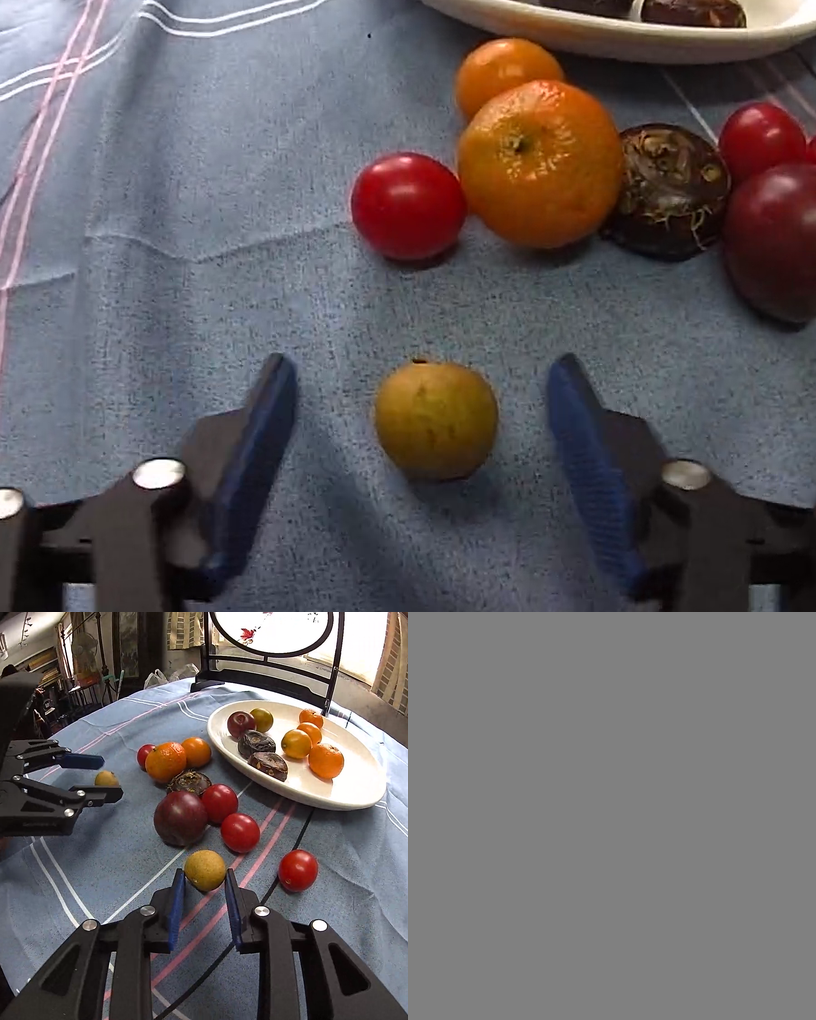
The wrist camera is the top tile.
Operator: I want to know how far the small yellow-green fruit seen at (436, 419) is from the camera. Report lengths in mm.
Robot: 106 mm.
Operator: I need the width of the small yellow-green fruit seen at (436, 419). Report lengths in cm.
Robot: 2.6 cm.
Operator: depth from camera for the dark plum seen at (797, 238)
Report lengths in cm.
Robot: 11.1 cm.
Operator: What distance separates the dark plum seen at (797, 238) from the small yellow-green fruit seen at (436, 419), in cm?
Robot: 9.3 cm.
